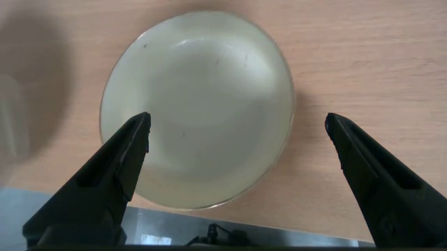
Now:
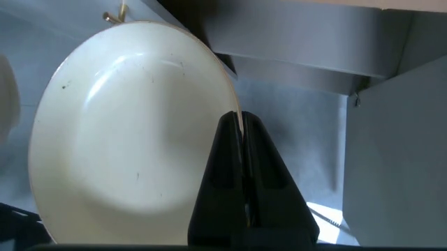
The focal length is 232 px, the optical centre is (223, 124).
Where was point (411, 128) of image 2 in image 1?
out of view
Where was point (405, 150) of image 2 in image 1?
out of view
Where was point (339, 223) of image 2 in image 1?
out of view
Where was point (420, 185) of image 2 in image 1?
out of view
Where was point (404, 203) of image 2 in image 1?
out of view
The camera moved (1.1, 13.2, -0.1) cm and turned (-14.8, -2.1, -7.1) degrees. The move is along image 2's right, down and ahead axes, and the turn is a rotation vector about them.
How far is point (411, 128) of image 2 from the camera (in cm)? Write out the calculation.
Match in image 1: out of view, so can't triangulate
Estimated depth ≈ 35.7 cm
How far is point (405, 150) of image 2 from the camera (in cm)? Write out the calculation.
Match in image 1: out of view, so can't triangulate
Estimated depth ≈ 37.0 cm
